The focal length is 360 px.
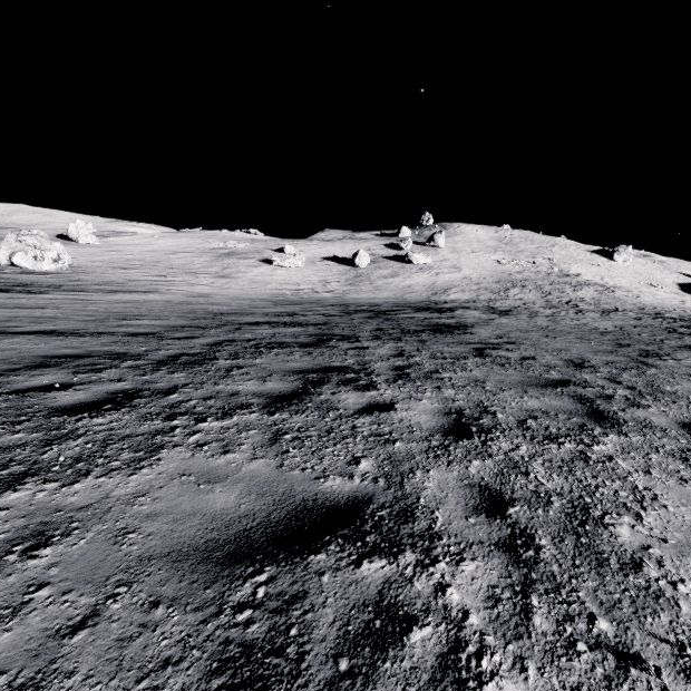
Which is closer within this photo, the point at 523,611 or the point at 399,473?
the point at 523,611

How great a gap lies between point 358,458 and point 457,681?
181 centimetres

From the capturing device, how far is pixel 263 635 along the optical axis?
1550mm

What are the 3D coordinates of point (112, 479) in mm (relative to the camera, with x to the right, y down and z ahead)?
(-1717, 987, 2590)

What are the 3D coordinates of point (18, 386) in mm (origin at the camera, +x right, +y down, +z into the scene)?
(-4082, 507, 4393)

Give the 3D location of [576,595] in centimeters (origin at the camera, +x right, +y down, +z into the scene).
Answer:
(124, 134, 191)

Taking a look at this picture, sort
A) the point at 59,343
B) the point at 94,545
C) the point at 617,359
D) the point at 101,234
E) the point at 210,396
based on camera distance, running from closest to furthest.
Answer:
the point at 94,545
the point at 210,396
the point at 59,343
the point at 617,359
the point at 101,234

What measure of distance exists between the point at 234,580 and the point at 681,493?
361 cm

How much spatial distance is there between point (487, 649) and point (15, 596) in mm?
2186

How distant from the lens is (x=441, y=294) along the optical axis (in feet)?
109

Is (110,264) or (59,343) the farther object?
(110,264)

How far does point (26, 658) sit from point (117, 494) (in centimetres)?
111

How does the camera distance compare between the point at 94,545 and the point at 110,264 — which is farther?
the point at 110,264

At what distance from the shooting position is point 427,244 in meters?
55.5

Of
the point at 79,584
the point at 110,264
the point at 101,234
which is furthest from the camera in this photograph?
the point at 101,234

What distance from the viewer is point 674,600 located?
194 centimetres

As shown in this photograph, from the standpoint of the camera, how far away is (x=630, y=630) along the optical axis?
1741 mm

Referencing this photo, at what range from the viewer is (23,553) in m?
1.88

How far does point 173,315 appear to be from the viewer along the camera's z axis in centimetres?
1250

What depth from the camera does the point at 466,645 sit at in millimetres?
1596

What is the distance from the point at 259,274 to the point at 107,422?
3526 cm

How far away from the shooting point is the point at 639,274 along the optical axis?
5753 cm

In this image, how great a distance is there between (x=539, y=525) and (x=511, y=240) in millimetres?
77927
